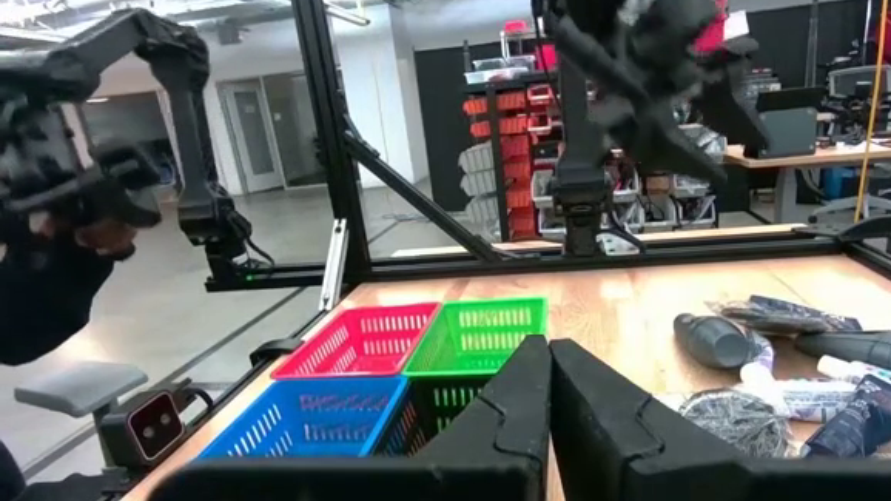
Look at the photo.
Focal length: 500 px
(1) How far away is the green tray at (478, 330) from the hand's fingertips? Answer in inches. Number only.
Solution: 16.5
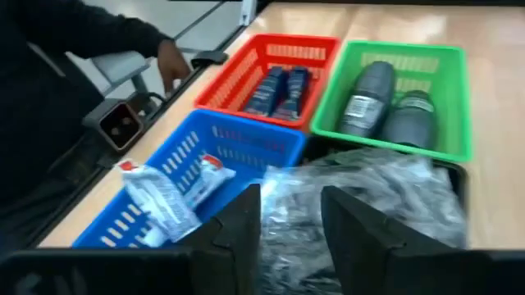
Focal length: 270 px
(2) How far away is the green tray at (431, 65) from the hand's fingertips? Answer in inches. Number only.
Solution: 10.1
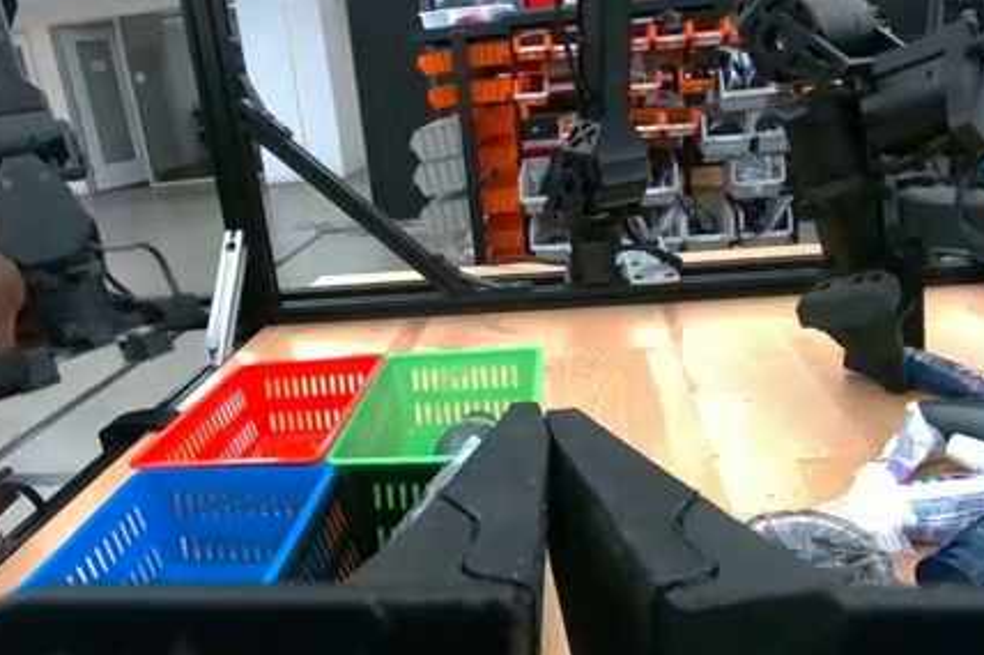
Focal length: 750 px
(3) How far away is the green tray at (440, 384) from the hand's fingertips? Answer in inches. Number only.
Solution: 16.4
